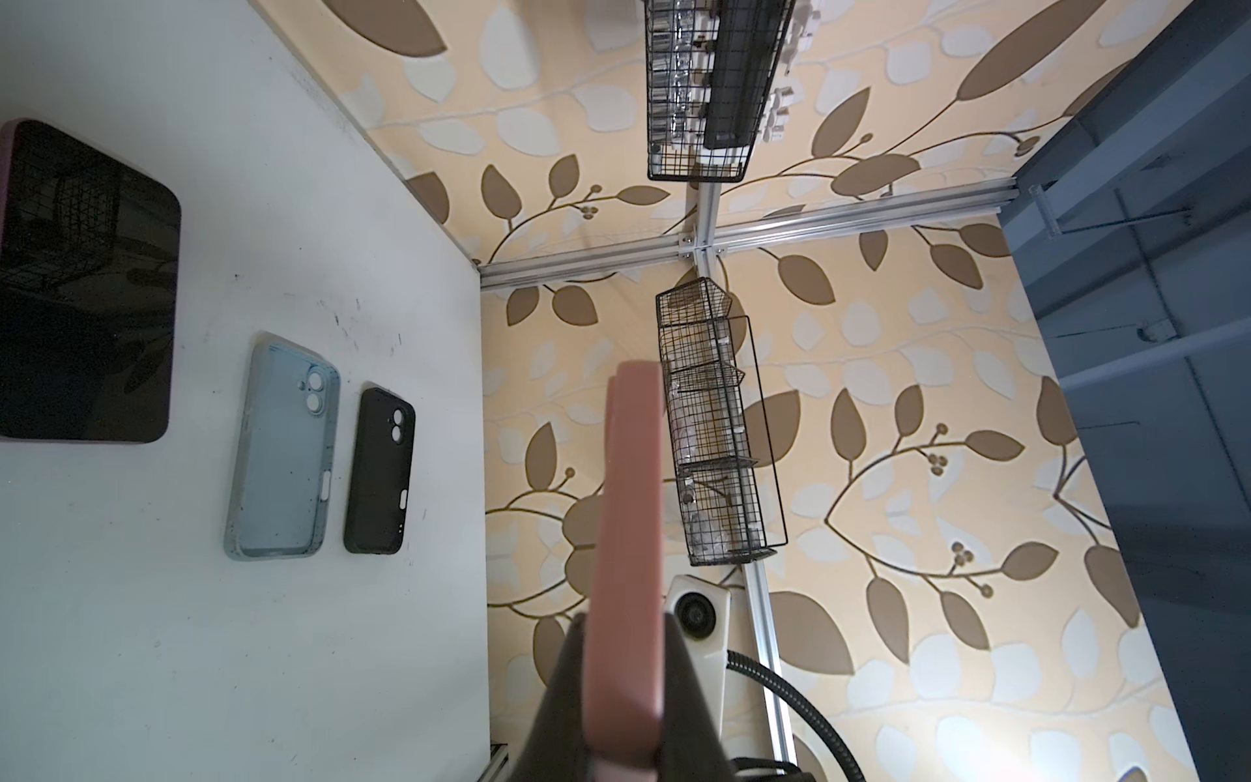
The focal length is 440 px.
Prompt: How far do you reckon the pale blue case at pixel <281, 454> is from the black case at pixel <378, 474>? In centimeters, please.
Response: 11.2 centimeters

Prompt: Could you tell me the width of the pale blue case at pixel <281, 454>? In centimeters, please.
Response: 7.3 centimeters

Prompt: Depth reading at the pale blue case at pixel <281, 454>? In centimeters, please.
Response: 33.3 centimeters

